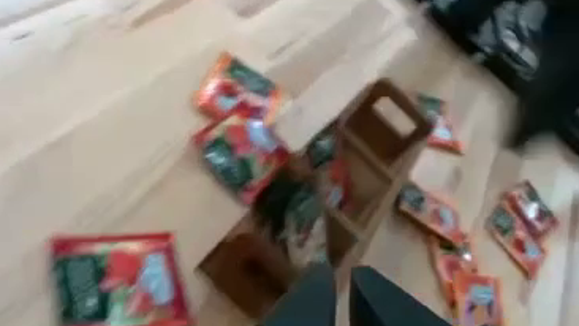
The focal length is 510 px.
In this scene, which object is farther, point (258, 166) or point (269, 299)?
point (258, 166)

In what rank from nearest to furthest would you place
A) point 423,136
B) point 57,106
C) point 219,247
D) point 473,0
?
point 219,247, point 57,106, point 423,136, point 473,0

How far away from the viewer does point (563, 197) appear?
0.662 m

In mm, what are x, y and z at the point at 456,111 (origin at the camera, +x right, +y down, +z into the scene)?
(208, -63, 637)

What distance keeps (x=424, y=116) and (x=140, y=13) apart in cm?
26.5

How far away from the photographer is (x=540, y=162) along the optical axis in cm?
68.3

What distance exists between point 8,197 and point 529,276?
0.482 m

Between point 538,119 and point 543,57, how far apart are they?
0.087ft

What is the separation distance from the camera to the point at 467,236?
1.657ft

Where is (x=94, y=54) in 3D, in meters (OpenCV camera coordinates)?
(-0.147, -0.081, 0.398)

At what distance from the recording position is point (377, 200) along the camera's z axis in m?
0.409

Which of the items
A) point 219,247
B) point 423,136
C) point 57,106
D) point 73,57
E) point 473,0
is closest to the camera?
point 219,247

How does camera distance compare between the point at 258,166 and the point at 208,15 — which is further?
the point at 208,15

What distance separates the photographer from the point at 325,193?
35.9cm

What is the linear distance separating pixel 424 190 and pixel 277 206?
9.70 inches

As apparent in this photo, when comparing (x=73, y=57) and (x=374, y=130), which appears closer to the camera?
(x=73, y=57)

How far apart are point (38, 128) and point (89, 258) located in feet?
0.317

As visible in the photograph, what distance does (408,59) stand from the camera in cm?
65.1

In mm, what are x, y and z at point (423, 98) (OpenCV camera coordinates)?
(158, -74, 606)

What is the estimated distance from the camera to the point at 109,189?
0.341 m

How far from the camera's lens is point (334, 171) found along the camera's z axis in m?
0.400

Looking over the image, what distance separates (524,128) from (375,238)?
0.774ft

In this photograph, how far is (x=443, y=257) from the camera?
0.466 metres
